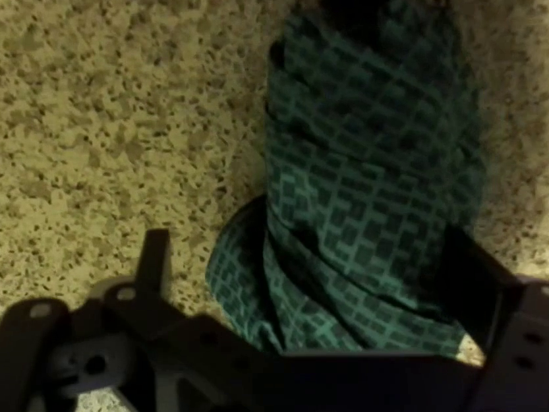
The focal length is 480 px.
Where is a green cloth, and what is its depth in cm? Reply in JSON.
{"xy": [323, 264], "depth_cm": 15.7}
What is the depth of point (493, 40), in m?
0.177
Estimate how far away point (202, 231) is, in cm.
19.6
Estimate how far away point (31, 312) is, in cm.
10.5
